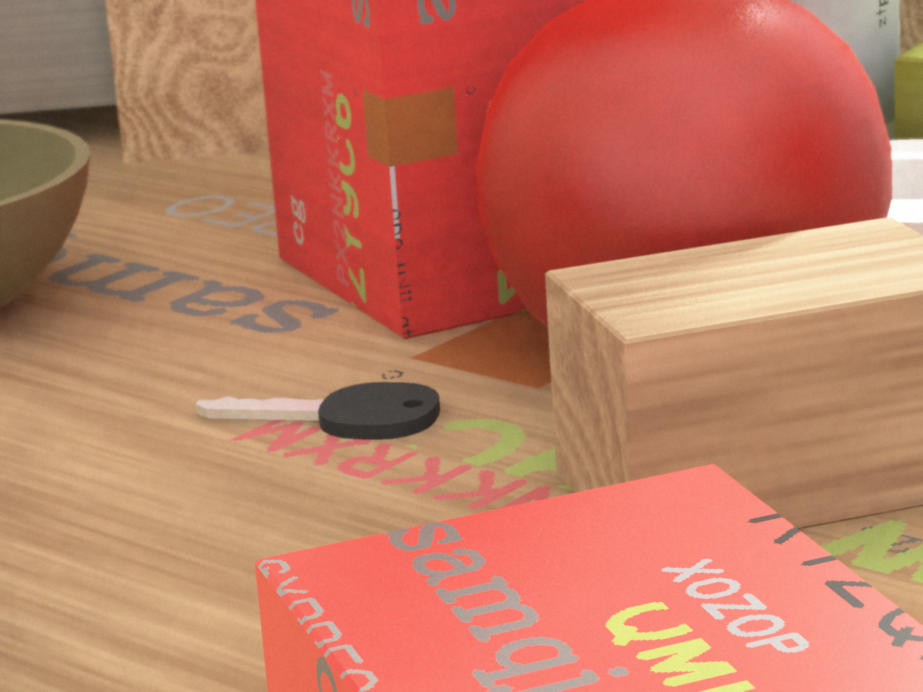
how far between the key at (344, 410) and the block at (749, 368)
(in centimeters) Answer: 10.0 cm
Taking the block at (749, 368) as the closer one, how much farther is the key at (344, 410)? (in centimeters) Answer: 7.1 cm
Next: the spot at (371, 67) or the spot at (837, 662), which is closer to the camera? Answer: the spot at (837, 662)
